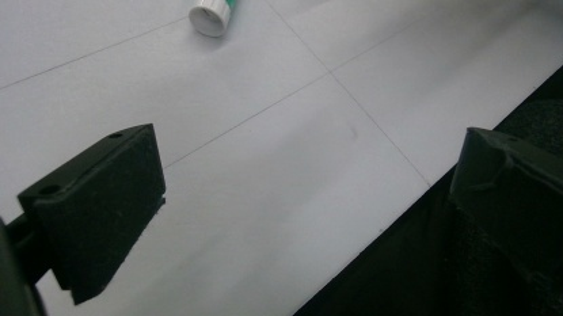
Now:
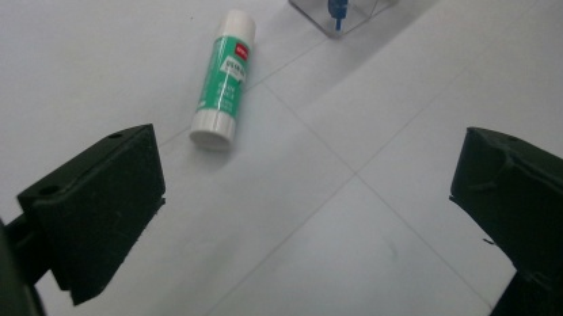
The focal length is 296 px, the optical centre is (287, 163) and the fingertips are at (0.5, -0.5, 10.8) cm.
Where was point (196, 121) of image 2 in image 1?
[195, 2]
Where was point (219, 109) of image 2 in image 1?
out of view
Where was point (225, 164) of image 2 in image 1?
[219, 48]
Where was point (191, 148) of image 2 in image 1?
[189, 32]
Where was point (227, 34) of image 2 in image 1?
out of view
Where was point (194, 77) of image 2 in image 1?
out of view
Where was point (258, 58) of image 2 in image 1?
out of view
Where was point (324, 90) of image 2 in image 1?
[312, 5]
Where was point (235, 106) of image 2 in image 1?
out of view
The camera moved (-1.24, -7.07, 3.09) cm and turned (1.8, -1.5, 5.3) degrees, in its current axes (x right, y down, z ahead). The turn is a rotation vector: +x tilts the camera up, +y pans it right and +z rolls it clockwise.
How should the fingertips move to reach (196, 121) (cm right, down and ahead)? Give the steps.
In image 1: (195, 2)
Lens distortion: small
With the camera's turn undone = (195, 2) rotated by (-1.8, 1.5, -5.3) degrees = (191, 24)
Shift in y = 24 - 121 = -97 px
Pixels from centre = 24 - 163 = -139 px
Depth = (focal length · move down - pixels from centre · move ahead) / shift = (296 · (-7.07) - (-139) · 3.09) / (-97) = (-2092.72 - (-429.51)) / (-97) = -1663.21 / (-97) = 17.1 cm
Right of the camera = (x - centre x) · depth / focal length = (196 - 287) · 17.1 / 296 = -5.3 cm
Down from the camera = (y - centre y) · depth / focal length = (121 - 163) · 17.1 / 296 = -2.4 cm
Offset = (right, down, depth) - fingertips = (-5.3, -2.4, 17.1) - (0.5, -0.5, 10.8) = (-5.8, -1.9, 6.3) cm
Between the fingers? no
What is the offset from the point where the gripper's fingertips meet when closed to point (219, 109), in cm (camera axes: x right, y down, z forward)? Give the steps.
In image 1: out of view, so can't triangulate
Depth ≈ 16.8 cm
Right of the camera = (x - centre x) · depth / focal length = (219 - 287) · 16.8 / 296 = -3.9 cm
Down from the camera = (y - centre y) · depth / focal length = (109 - 163) · 16.8 / 296 = -3.1 cm
Offset = (right, down, depth) - fingertips = (-3.9, -3.1, 16.8) - (0.5, -0.5, 10.8) = (-4.4, -2.6, 6.0) cm
Between the fingers? no
